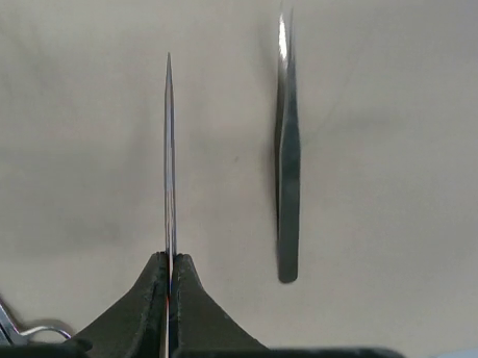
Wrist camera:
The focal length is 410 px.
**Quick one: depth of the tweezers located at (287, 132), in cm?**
17.9 centimetres

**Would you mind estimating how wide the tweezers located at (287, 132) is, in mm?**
12 millimetres

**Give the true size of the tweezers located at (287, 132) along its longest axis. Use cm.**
12.4 centimetres

